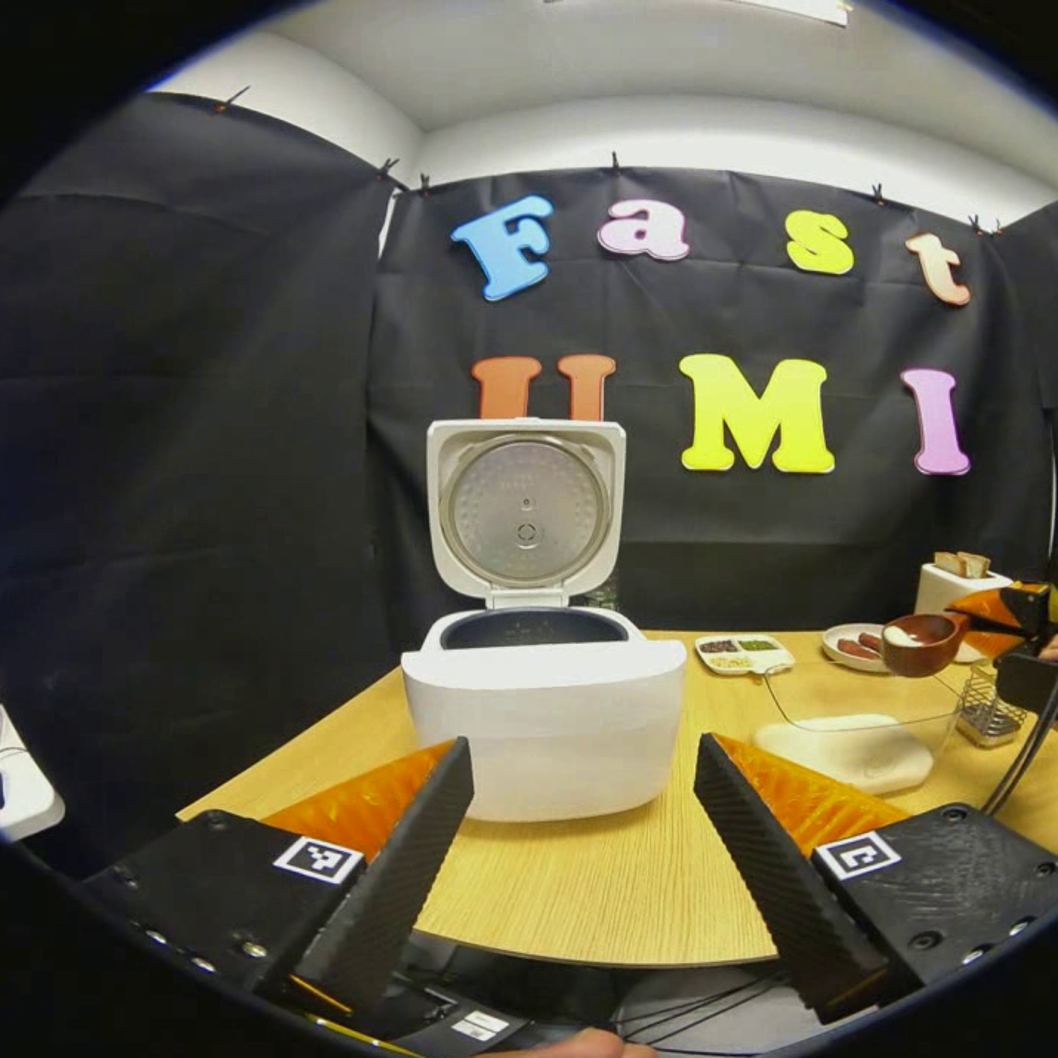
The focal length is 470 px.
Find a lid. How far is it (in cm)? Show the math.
Pixel: (523, 471)
Edge pixels: (429, 511), (622, 511)
Size in pixels = 622 - 429 = 193 px
Real size ≈ 22.1 cm
Depth = focal length × real size / size in pixels = 470 × 22.1 / 193 = 53.8 cm
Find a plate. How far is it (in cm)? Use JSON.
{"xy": [858, 626], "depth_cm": 78.6}
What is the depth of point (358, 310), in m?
0.853
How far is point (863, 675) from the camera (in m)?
0.618
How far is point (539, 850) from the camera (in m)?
0.287
